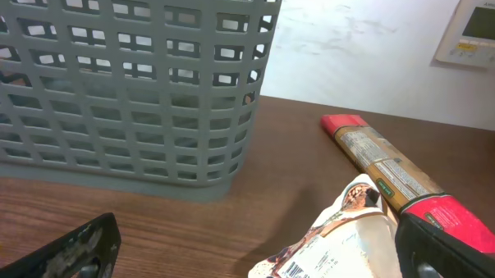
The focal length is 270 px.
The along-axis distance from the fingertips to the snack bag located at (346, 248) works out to 86 mm.
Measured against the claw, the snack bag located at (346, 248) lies right.
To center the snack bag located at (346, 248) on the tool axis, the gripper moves 70 mm to the right and 108 mm down.
